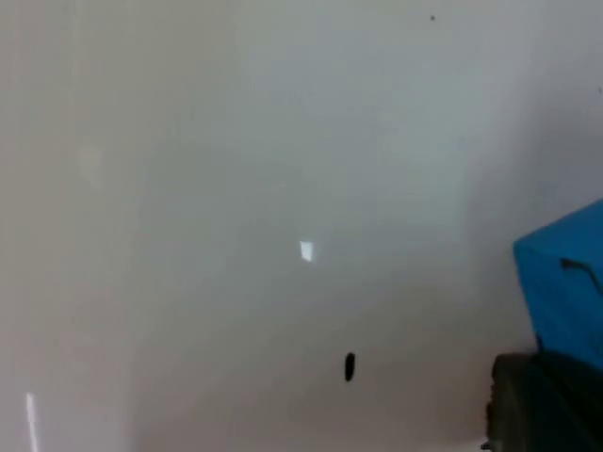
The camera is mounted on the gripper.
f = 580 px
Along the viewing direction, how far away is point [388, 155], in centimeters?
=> Approx. 11.6 centimeters
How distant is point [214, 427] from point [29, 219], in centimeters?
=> Approx. 5.0 centimeters
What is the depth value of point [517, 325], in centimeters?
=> Approx. 12.9 centimeters
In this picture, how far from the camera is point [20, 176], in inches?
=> Approx. 3.7 inches
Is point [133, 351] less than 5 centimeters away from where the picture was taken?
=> No
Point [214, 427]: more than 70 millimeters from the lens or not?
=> Yes
